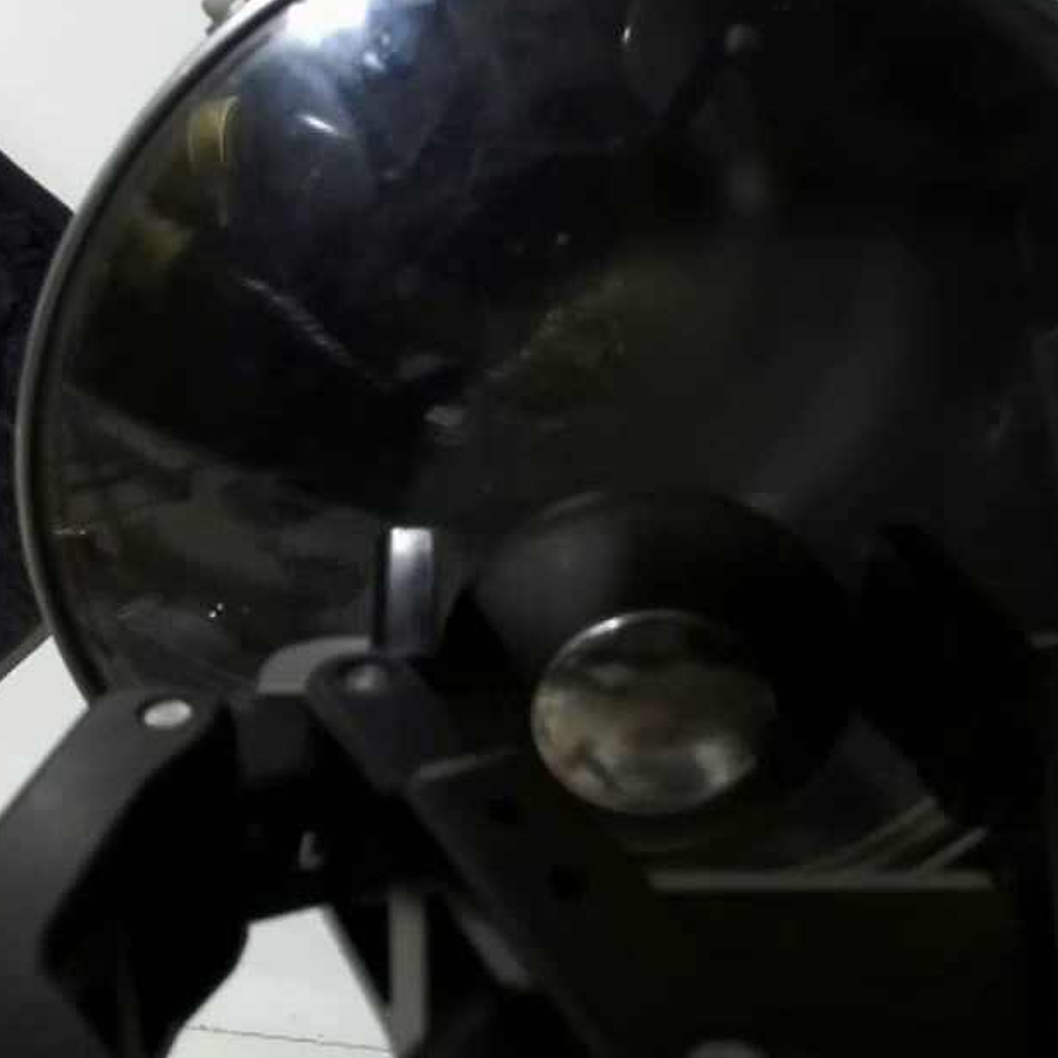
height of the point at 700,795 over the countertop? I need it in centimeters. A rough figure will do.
Its height is 18 cm.
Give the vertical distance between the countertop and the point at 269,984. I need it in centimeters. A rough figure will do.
It's 0 cm up.
